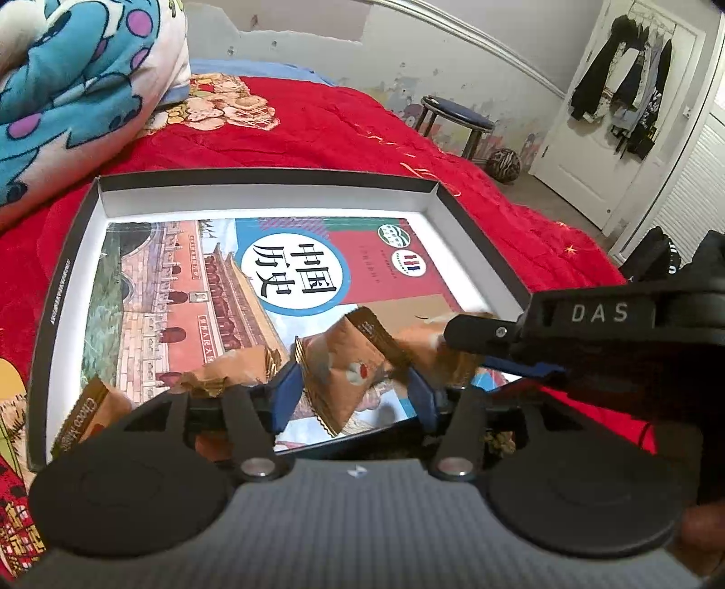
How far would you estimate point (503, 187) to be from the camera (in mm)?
2021

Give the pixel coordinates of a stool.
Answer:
(458, 118)

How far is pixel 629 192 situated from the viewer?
1.897 m

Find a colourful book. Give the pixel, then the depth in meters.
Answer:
[190, 290], 0.197 meters

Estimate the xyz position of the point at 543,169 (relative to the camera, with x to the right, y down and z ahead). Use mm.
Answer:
(1625, -1036, 2497)

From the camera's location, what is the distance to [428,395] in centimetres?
10.2

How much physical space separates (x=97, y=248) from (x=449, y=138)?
185.9cm

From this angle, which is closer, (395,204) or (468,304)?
(468,304)

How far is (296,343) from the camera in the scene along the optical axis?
0.189 metres

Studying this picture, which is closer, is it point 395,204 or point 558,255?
point 395,204

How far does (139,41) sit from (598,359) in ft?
1.324

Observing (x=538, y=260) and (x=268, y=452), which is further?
(x=538, y=260)

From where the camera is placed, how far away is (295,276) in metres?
0.231

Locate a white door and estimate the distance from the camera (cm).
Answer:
(587, 165), 214.7 cm

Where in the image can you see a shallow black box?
(268, 178)

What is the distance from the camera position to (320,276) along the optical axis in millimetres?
238

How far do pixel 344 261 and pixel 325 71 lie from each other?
1.148 meters

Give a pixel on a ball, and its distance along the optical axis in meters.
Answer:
(504, 166), 1.983 meters

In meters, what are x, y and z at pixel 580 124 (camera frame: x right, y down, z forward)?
(1.816, -1.336, 2.075)

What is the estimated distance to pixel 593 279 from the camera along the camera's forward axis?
1.151ft

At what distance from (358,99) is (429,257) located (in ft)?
1.616

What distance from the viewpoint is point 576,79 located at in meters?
1.931

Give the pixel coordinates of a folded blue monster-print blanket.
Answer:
(68, 91)
